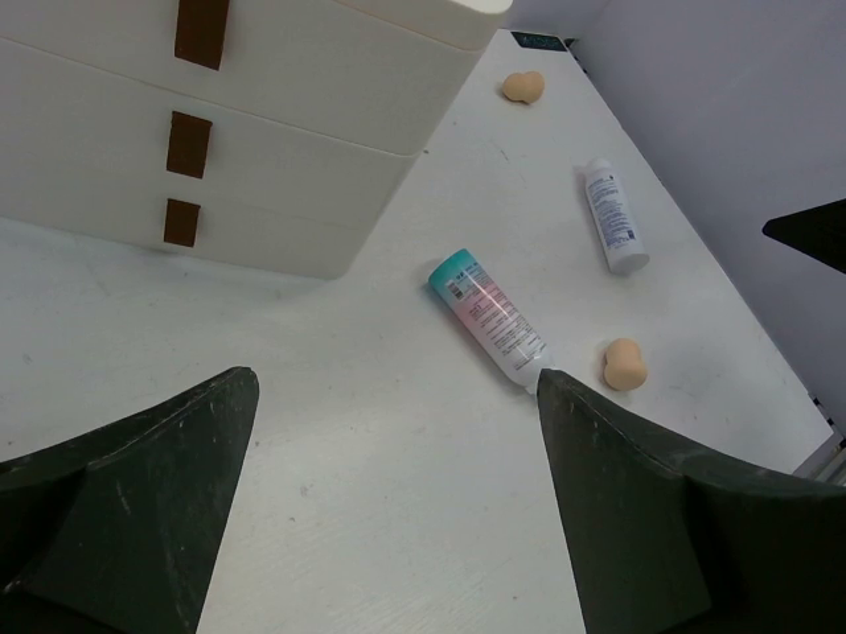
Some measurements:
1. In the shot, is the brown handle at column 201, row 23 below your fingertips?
No.
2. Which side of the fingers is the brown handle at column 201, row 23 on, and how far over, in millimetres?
Looks like 90 millimetres left.
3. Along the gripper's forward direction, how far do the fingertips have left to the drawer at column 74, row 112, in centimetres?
Approximately 17.5 centimetres.
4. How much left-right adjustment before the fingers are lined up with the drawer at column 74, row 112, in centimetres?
Should be 17.5 centimetres left.
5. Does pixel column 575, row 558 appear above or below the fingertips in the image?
In the image, pixel column 575, row 558 is below the fingertips.
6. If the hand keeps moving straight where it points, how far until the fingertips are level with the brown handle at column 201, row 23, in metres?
The brown handle at column 201, row 23: 0.166 metres.
